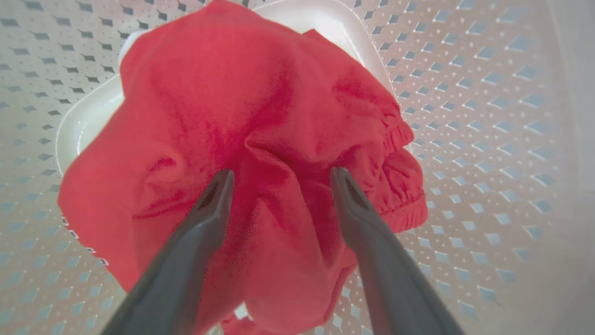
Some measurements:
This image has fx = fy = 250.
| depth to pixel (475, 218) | 16.5 cm |
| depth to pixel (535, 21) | 10.4 cm |
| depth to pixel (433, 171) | 20.4 cm |
